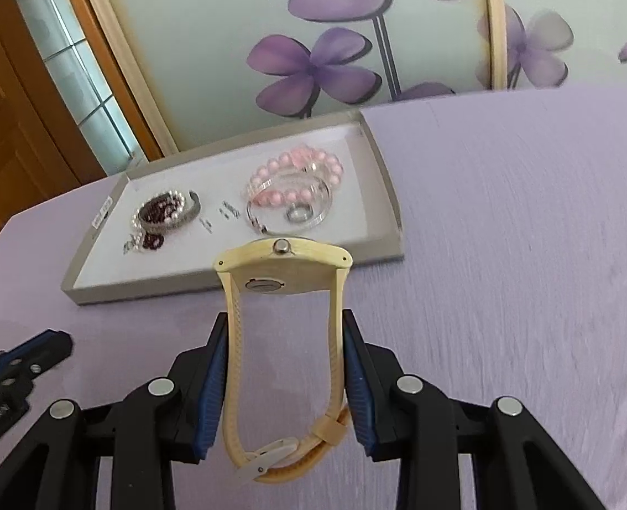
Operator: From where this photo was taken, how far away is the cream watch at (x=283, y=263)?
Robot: Somewhere near 11.2 cm.
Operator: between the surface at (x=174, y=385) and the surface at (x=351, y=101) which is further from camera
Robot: the surface at (x=351, y=101)
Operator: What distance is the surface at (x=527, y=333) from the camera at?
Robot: That's 17.2 cm.
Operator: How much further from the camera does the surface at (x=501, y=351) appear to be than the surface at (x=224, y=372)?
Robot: The gap is 7.1 cm.
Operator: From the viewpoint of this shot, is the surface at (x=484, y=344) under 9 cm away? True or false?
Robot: False
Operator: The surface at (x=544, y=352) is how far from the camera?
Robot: Roughly 16.0 cm from the viewpoint.
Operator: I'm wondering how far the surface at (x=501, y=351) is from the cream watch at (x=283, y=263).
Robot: The distance is about 14.3 cm.
